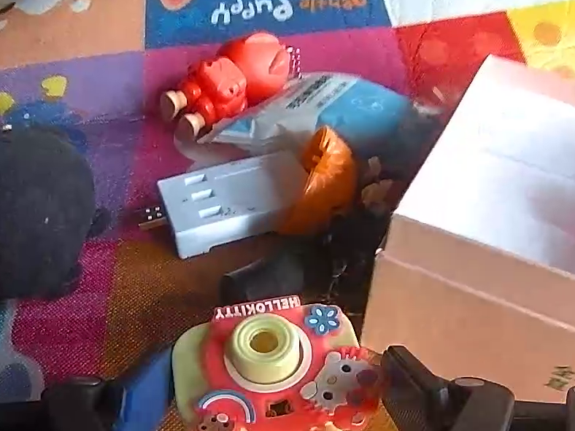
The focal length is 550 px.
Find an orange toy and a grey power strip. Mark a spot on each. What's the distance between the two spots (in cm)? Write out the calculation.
Orange toy: pixel (327, 179), depth ≈ 25.3 cm
Grey power strip: pixel (225, 201), depth ≈ 26.6 cm
Difference across the image ≈ 5.0 cm
Depth difference = 26.6 − 25.3 = 1.3 cm
Straight-line distance = √(difference across the image² + depth difference²) = √(5.0² + 1.3²) = 5.2 cm
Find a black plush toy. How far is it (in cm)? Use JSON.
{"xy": [14, 208], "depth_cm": 19.9}
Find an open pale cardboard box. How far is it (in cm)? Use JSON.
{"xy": [525, 318], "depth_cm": 16.7}
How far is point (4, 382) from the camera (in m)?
0.20
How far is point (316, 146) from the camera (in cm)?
26.3
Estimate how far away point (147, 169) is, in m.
0.33
